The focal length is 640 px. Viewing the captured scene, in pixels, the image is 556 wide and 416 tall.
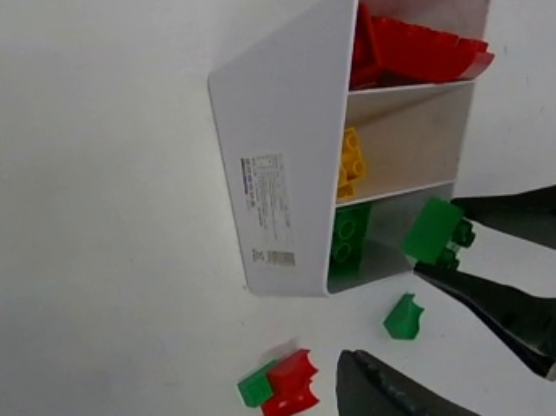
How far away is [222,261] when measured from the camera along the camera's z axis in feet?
1.271

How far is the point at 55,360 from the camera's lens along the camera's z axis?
317mm

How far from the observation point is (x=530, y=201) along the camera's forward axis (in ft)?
0.950

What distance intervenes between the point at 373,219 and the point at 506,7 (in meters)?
0.271

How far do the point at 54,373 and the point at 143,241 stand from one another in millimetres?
89

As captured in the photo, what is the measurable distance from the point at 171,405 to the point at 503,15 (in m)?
0.434

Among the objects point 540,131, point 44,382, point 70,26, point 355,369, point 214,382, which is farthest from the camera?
point 540,131

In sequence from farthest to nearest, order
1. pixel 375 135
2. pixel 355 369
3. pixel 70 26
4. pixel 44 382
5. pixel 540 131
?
1. pixel 540 131
2. pixel 375 135
3. pixel 70 26
4. pixel 44 382
5. pixel 355 369

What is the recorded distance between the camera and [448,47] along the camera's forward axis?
0.337 m

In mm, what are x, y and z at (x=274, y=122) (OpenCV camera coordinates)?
(-3, -45, 349)

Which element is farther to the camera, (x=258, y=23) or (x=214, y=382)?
(x=258, y=23)

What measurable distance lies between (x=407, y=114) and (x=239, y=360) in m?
0.179

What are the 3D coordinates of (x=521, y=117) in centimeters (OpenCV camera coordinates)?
(20.3, -7.5, 58.4)

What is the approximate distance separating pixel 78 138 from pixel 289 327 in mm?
178

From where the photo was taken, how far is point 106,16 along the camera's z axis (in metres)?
0.361

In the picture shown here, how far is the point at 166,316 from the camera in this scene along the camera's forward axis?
0.360 meters

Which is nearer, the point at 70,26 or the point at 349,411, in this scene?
the point at 349,411

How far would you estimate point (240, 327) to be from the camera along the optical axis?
0.389 metres

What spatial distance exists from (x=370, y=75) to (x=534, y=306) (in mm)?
140

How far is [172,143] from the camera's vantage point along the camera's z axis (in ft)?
1.235

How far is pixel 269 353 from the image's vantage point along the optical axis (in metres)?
0.400

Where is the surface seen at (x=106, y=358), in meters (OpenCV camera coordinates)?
(-0.094, 0.082, 0.334)

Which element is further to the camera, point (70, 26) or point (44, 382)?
point (70, 26)
